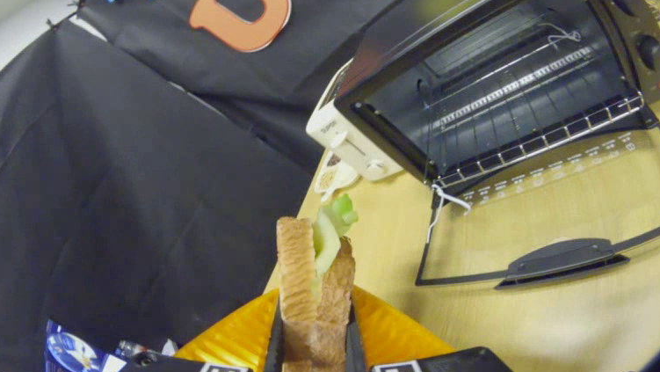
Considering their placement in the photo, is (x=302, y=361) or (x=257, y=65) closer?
(x=302, y=361)

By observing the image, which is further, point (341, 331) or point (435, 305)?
point (435, 305)

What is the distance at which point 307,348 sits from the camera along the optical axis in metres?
0.097

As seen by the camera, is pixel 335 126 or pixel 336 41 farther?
pixel 336 41

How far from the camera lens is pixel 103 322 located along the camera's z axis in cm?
51.2

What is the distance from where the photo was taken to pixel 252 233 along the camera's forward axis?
2.705 ft

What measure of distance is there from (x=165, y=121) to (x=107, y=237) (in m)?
0.445

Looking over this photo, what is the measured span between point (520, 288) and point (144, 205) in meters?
0.849

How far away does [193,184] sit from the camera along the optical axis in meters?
0.766

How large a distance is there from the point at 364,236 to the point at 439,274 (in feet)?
0.536

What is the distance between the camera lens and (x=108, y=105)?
662 millimetres

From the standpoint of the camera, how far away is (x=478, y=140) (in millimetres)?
288

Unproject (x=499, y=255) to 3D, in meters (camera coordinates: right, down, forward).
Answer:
(0.158, 0.075, 0.220)

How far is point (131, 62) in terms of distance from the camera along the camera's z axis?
2.370 ft

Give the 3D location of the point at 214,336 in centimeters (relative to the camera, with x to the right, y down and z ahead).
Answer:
(-4.4, 6.9, 8.9)

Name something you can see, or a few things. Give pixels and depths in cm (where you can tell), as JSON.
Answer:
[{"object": "wooden worktop", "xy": [588, 331]}, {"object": "sandwich", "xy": [314, 296], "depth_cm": 11.1}, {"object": "wire rack", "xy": [535, 138]}]

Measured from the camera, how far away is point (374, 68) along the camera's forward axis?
0.226m

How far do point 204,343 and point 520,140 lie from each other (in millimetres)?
314
